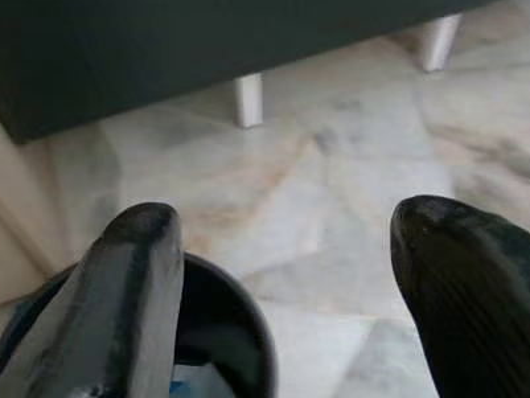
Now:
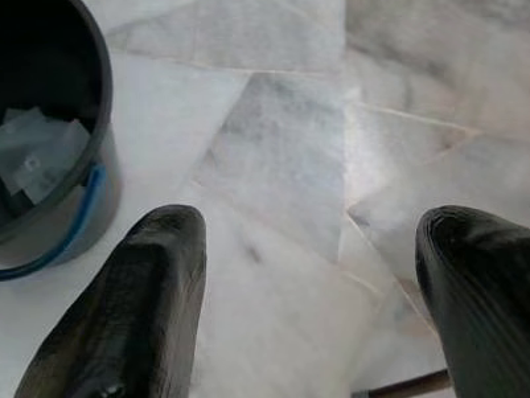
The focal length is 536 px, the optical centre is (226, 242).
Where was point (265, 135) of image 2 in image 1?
[391, 383]
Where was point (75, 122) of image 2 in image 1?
[209, 366]
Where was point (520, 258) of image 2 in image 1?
on the gripper
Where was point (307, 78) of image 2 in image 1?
hidden
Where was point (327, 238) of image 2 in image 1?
out of view
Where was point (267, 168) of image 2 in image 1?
out of view
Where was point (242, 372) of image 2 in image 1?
out of view
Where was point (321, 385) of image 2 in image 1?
out of view
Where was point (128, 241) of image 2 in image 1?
on the gripper
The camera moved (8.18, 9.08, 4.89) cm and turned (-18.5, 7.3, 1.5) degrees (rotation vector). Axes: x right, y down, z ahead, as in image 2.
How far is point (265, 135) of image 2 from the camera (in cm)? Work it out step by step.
Match in image 1: (391, 383)
Lens distortion: small
With the camera's turn undone = (391, 383) rotated by (18.5, -7.3, -1.5) degrees = (316, 202)
Shift in y = 202 − 135 = 67 px
Pixels from centre = 202 − 242 = -40 px
Depth = (focal length × move down − pixels from centre × move ahead) ÷ shift = (536 × 9.08 − (-40) × 4.89) ÷ 67 = (4866.88 − (-195.6)) ÷ 67 = 5062.48 ÷ 67 = 75.6 cm
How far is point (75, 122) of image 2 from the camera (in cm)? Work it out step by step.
Match in image 1: (209, 366)
Lens distortion: small
With the camera's turn undone = (209, 366) rotated by (18.5, -7.3, -1.5) degrees = (141, 192)
Shift in y = 192 − 122 = 70 px
Pixels from centre = 192 − 242 = -50 px
Depth = (focal length × move down − pixels from centre × move ahead) ÷ shift = (536 × 9.08 − (-50) × 4.89) ÷ 70 = (4866.88 − (-244.5)) ÷ 70 = 5111.38 ÷ 70 = 73.0 cm
